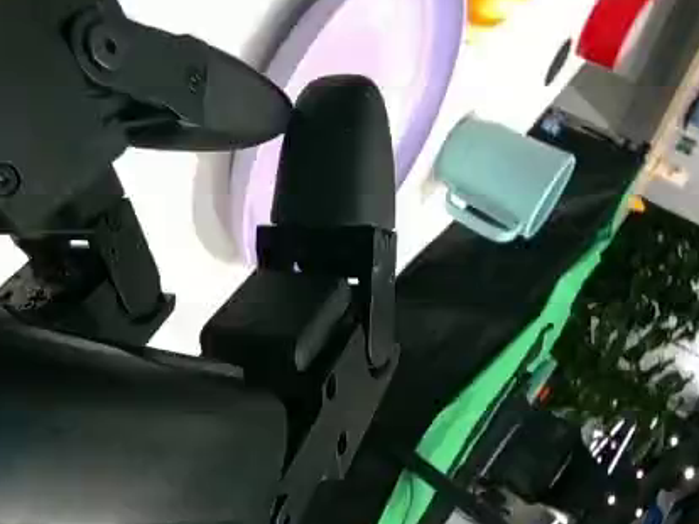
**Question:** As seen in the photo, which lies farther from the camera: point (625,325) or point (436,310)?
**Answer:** point (625,325)

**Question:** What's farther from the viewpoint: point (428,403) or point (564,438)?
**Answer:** point (564,438)

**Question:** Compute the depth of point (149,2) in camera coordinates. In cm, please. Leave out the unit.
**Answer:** 22.2

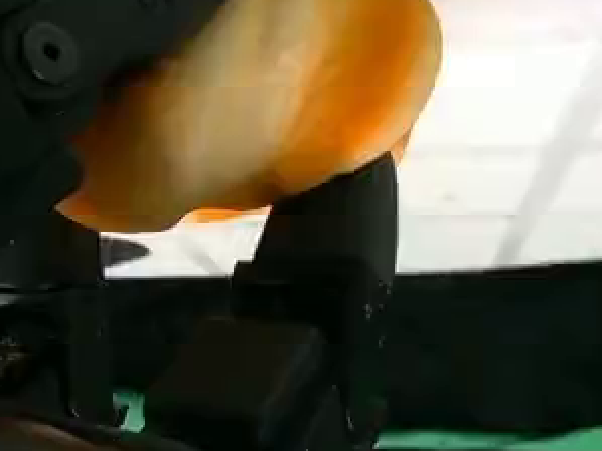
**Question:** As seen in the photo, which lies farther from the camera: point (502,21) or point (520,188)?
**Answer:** point (520,188)

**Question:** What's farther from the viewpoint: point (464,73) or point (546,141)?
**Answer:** point (546,141)

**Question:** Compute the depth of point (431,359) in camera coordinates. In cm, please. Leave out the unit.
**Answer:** 78.6

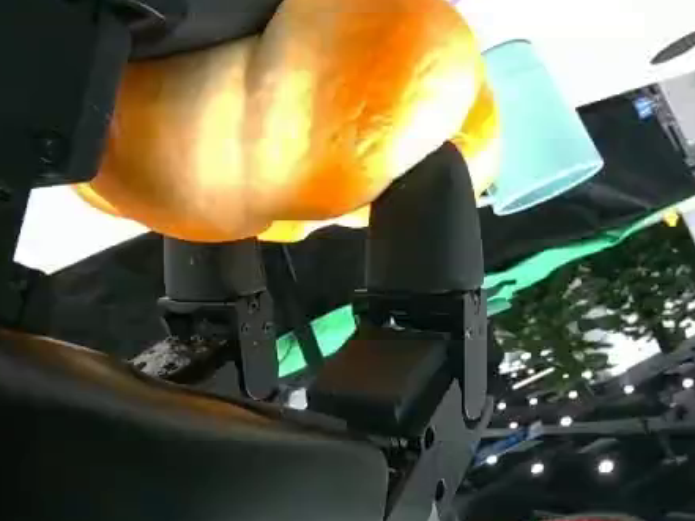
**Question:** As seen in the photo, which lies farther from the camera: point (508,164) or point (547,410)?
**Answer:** point (547,410)

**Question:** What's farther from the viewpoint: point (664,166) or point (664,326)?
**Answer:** point (664,326)

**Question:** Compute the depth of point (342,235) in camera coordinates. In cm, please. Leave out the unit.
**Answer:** 86.0

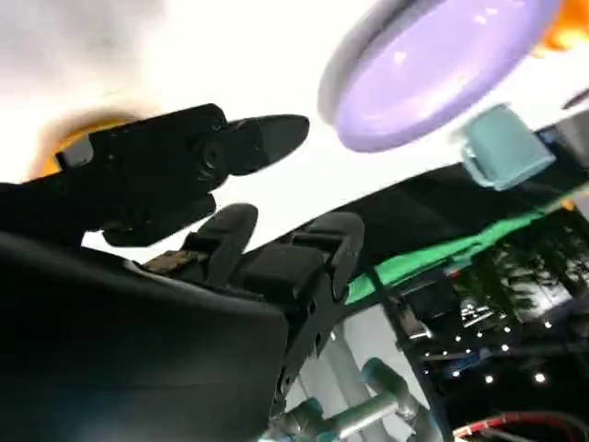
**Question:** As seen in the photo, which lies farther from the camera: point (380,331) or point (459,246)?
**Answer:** point (380,331)

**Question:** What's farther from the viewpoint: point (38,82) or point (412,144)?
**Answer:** point (412,144)

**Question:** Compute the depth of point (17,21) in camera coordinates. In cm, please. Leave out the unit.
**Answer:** 15.9

